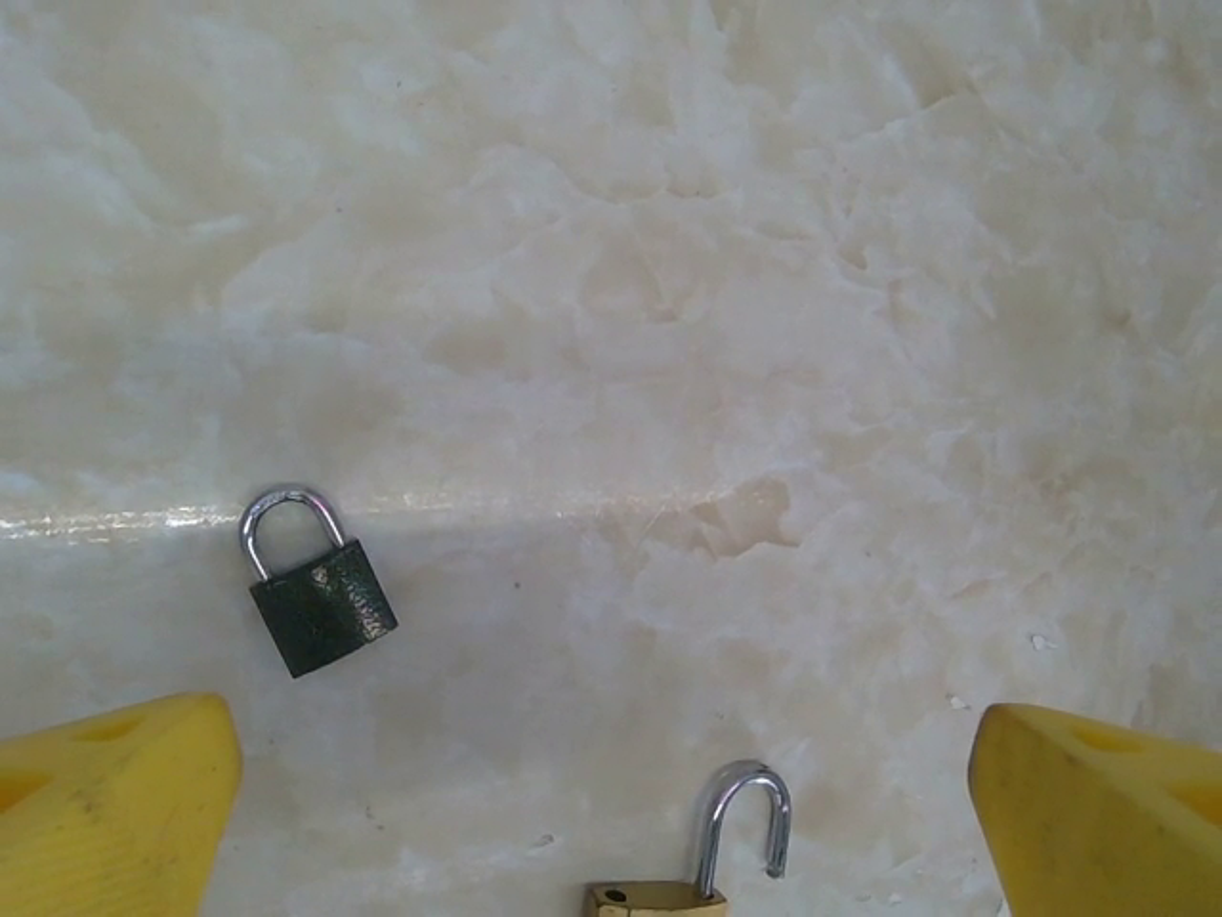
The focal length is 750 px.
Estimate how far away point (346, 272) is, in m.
0.22
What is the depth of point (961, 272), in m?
0.31
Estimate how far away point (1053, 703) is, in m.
0.33
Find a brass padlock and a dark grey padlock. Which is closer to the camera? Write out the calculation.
Brass padlock: at (753, 772), depth ≈ 27.1 cm
Dark grey padlock: at (325, 610), depth ≈ 20.8 cm
Depths: 20.8 < 27.1
Closer: dark grey padlock
